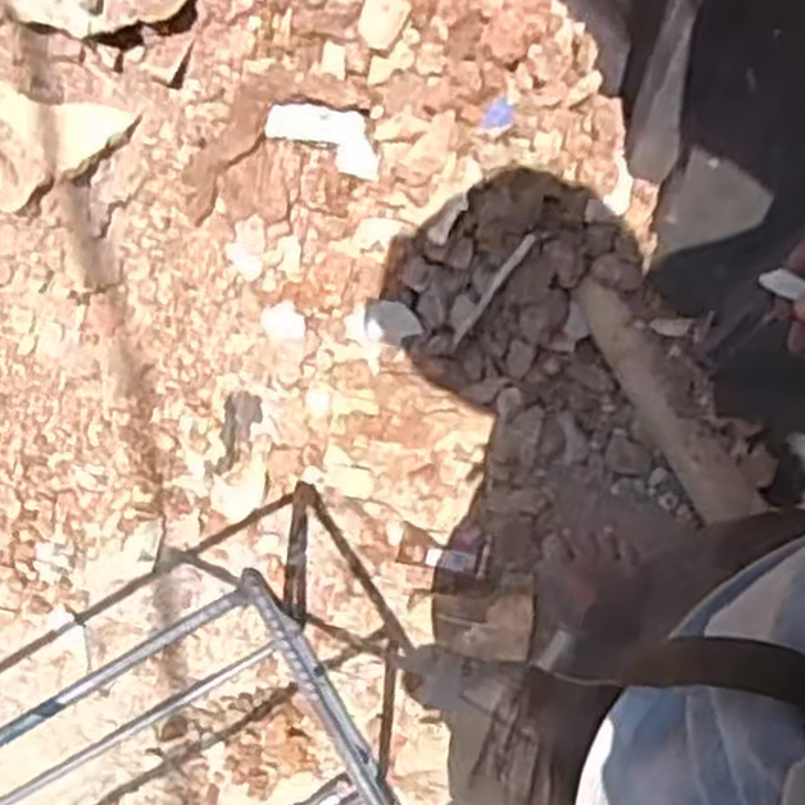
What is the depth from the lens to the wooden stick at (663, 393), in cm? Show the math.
Edges: (581, 281), (739, 518)
Physical size parallel to the image plane ≈ 32.3 cm
Size in the image = √((739 - 581)² + (518 - 281)²) = 285 px
Focal length ≈ 1040 px
Distance = focal length · physical size / size in the image = 1040 · 32.3 / 285 = 117.9 cm
